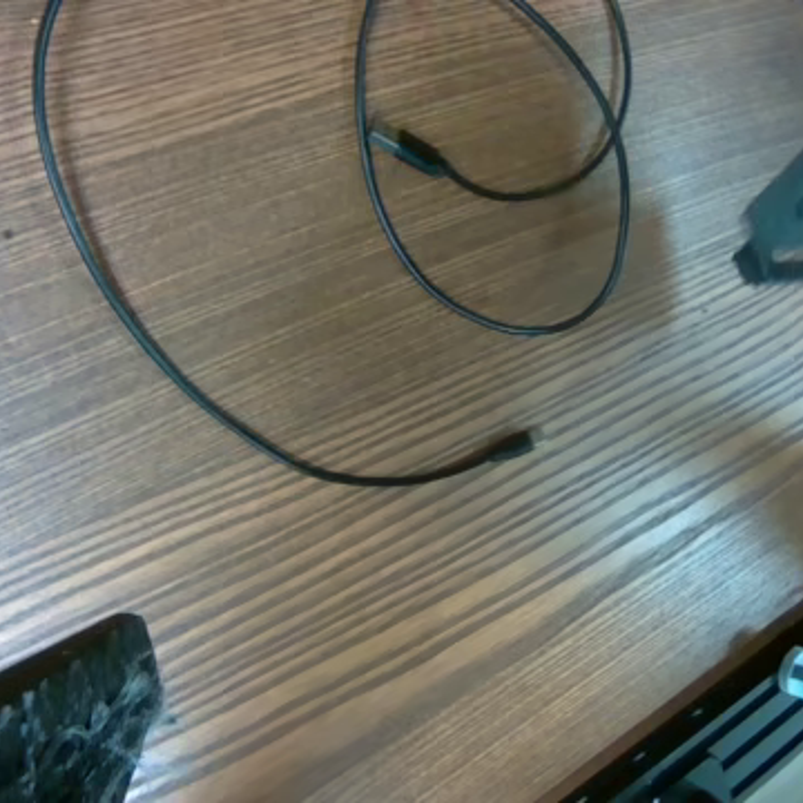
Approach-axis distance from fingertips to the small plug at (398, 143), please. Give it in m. 0.247 m
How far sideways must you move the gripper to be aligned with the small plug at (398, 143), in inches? 1.8 in to the left
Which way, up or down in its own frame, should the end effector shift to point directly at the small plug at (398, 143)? up
